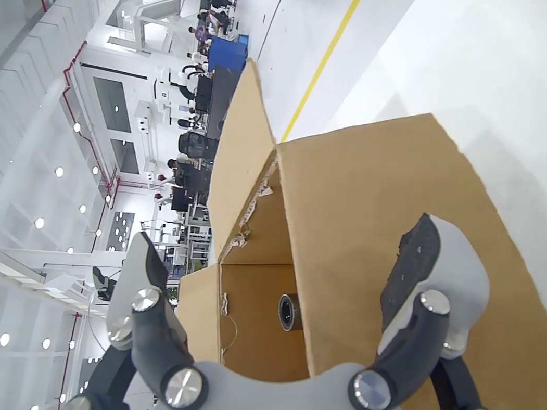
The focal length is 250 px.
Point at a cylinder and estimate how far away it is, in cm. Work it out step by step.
Position in the image: (288, 312)
Edges: (287, 294), (291, 330)
Apparent size = √((291 − 287)² + (330 − 294)²) = 36 px
Actual size ≈ 4.8 cm
Distance from the camera = focal length × actual size ÷ apparent size = 250 × 4.8 ÷ 36 = 33.3 cm
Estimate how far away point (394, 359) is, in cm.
6.3
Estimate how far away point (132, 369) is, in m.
0.07
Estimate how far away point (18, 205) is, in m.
4.44
